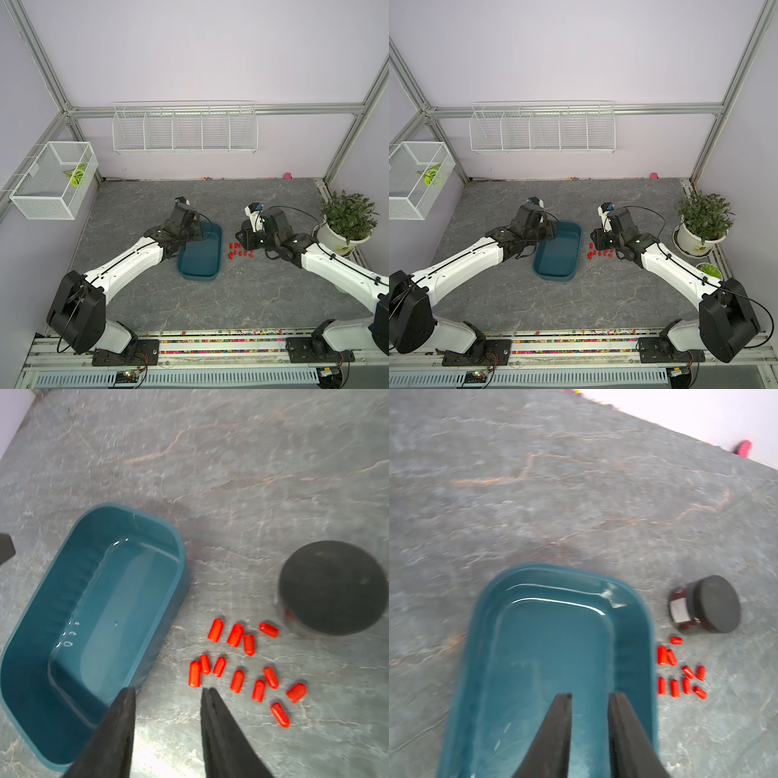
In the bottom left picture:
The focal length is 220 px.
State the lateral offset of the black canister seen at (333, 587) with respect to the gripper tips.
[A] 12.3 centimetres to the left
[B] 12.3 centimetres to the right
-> B
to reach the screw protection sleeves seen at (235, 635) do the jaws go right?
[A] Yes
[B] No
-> A
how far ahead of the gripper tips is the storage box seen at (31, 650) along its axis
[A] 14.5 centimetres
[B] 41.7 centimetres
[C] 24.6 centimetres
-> A
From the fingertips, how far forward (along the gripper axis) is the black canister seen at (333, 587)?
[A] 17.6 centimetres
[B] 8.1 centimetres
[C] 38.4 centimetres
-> B
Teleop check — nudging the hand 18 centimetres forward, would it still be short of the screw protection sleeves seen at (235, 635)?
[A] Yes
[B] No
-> B
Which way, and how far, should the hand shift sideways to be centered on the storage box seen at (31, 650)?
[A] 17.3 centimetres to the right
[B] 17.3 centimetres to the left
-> B
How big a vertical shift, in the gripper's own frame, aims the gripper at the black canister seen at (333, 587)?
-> 0.9 centimetres up
